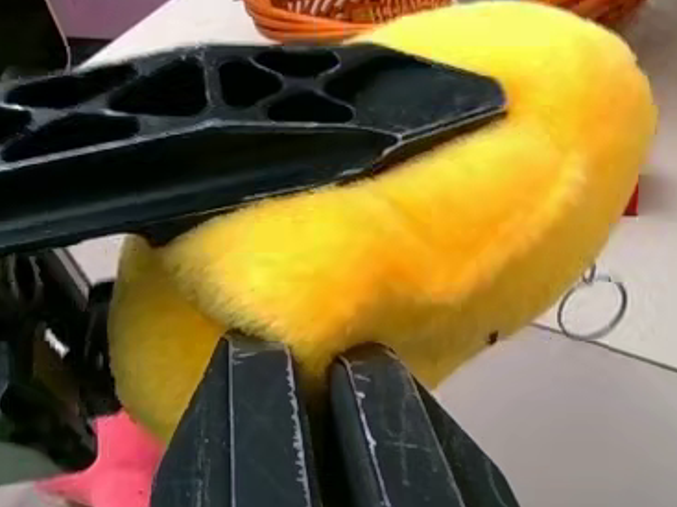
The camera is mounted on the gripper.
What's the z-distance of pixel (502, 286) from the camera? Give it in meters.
0.107 m
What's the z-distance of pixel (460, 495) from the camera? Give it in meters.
0.067 m
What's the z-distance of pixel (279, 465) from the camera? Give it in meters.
0.065 m
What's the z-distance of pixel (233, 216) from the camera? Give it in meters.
0.096 m
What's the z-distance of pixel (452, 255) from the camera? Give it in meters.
0.100 m
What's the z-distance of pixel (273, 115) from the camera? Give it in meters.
0.097 m
